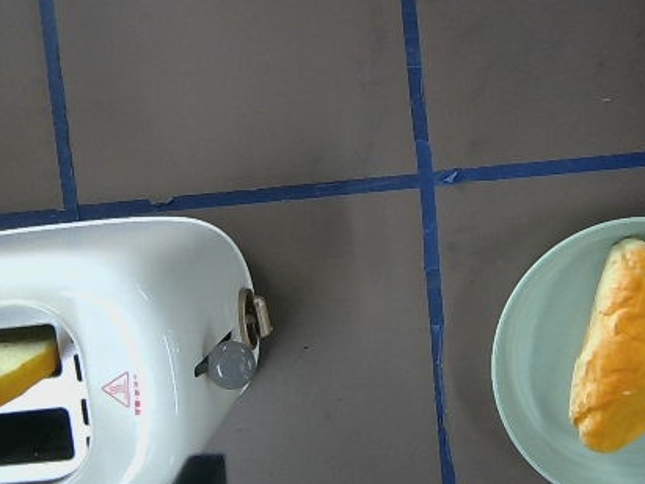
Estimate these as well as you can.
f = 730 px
[INFO] the lever knob @ [233, 366] distance to camera (centimetres): 37.7
[INFO] the spot at pixel [642, 398] z distance from camera (centimetres): 46.0
[INFO] the spot at pixel [143, 313] range from camera (centimetres): 35.9
[INFO] nearest to cam (the spot at pixel [120, 390]|the spot at pixel [361, 134]): spot at pixel [120, 390]
[INFO] the spot at pixel [361, 134] / the spot at pixel [120, 390] distance (centimetres): 23.0
[INFO] camera range to the spot at pixel [565, 135] (centimetres): 47.8
